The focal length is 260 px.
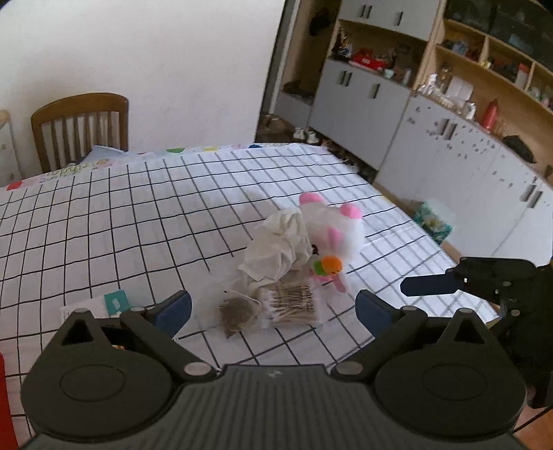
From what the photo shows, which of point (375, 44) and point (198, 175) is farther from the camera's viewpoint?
point (375, 44)

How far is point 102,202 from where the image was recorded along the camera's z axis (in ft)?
1.17

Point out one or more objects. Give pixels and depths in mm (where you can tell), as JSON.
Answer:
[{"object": "floor", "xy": [275, 137]}, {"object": "white black-gridded cloth", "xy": [138, 214], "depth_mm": 356}]

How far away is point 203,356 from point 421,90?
221.2 centimetres

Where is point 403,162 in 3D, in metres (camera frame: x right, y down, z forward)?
(1.063, -0.560, 1.890)

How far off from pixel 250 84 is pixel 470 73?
70.52 inches

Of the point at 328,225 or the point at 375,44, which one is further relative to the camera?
the point at 375,44

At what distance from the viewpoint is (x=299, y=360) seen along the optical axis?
0.25 metres

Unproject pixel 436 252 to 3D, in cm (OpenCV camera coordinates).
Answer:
(32.6, 4.2, 44.8)

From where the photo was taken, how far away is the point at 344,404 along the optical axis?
0.146 ft

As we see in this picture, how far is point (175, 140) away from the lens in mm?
1172

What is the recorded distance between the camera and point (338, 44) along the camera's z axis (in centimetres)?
206.5

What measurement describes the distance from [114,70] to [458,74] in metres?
2.37

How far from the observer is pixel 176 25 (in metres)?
0.78

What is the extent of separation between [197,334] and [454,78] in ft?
7.97

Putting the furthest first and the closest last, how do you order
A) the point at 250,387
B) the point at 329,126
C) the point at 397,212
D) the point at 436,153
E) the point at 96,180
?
the point at 329,126 > the point at 436,153 > the point at 397,212 > the point at 96,180 > the point at 250,387

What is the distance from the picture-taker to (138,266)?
0.956 feet

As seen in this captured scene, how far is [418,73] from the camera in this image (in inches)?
59.70
